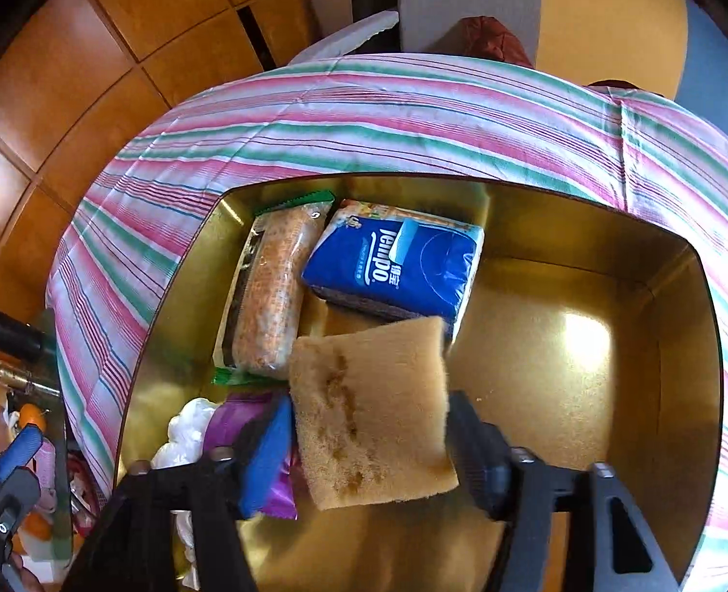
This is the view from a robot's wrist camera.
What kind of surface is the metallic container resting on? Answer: It is resting on a striped cloth in pink, green and white.
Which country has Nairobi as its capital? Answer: Kenya
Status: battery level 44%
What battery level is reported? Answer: The battery level is 44%.
Quick one: depth of the striped tablecloth @ 372,117? Answer in cm. Answer: 24.0 centimetres
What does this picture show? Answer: A gripper is holding a tan, sponge-like square over a gold container with a few wrapped items inside.
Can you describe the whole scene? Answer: A gold container sits on a striped cloth, with a blue Tempo pack, a clear-wrapped snack and a purple wrapper inside. Two dark gripper jaws hold a tan, porous square above it. Brown tile-like panels are visible at the upper left.
